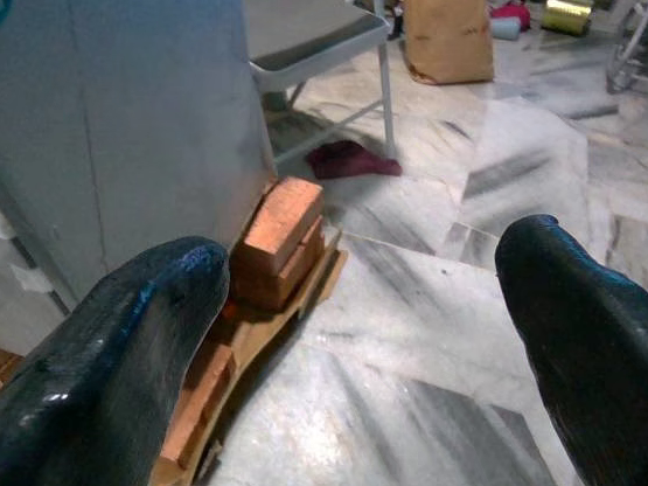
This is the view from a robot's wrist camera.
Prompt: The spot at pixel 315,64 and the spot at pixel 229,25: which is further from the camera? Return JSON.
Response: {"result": "spot at pixel 315,64"}

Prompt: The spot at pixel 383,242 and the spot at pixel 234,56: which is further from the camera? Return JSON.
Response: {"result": "spot at pixel 383,242"}

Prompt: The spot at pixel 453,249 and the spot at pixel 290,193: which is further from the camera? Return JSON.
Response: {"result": "spot at pixel 453,249"}

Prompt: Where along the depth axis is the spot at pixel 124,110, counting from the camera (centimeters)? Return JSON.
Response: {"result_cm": 48.2}

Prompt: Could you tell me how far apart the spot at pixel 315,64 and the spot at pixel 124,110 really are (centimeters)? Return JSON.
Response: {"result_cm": 53.3}

